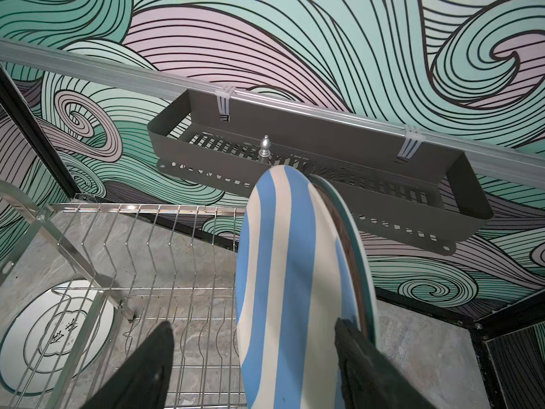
By how much, and which way, is the teal-edged plate at pixel (354, 230) off to the side of the gripper, in centimeters? Answer in JSON. Count right as positive. -> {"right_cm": 5.0}
Estimate how far from the lens the teal-edged plate at pixel (354, 230) is. In centimeters, please. Answer in JSON. -> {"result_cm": 11.1}
How far above or below the gripper's pointing line is the teal-edged plate at pixel (354, 230) in the wrist camera image, in centimeters? Answer in JSON. Positive means up. -> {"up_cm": 2.6}
